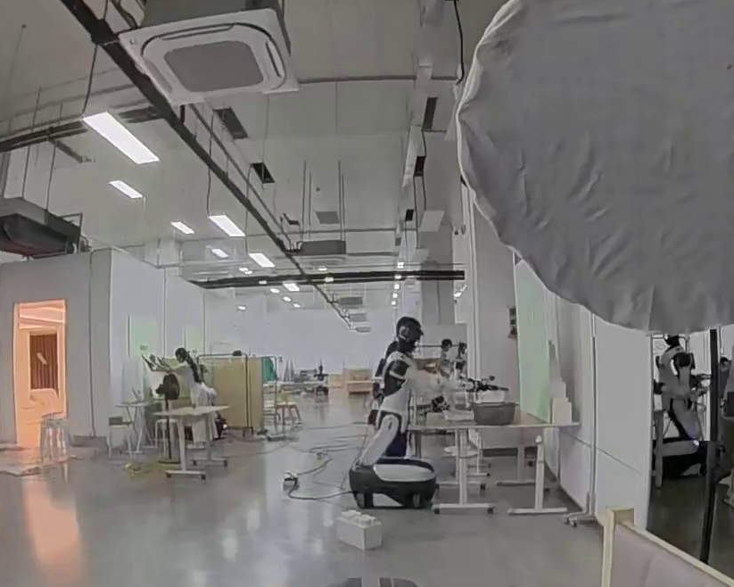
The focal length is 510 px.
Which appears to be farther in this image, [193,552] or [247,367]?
[247,367]

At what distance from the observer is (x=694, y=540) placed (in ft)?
8.580

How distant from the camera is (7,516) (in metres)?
3.311

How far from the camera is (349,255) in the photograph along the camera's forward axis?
25.564ft

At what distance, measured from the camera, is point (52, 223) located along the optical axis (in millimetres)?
6401

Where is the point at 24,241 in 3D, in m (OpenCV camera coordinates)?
(-4.841, -0.903, 6.170)

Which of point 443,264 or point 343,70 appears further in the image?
point 443,264

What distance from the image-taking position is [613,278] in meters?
1.033

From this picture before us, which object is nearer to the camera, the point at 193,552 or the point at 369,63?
the point at 193,552

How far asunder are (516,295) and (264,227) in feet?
14.146

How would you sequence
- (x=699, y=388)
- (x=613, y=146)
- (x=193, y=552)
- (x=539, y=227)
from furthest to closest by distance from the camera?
(x=699, y=388)
(x=193, y=552)
(x=539, y=227)
(x=613, y=146)

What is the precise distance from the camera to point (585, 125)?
0.876m

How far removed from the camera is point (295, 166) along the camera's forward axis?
8176 mm

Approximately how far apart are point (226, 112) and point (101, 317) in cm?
347.6

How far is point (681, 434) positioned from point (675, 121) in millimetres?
4696

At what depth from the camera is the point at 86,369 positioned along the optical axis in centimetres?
645.2

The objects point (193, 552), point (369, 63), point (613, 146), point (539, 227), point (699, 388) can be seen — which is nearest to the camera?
point (613, 146)

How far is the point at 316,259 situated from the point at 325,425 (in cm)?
251.6

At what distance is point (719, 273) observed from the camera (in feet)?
2.859

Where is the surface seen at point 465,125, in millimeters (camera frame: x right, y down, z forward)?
(202, -356, 1021)

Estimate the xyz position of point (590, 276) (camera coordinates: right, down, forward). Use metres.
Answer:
(0.499, -0.048, 1.066)

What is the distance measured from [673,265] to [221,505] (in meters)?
4.093

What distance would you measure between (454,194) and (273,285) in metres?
2.935
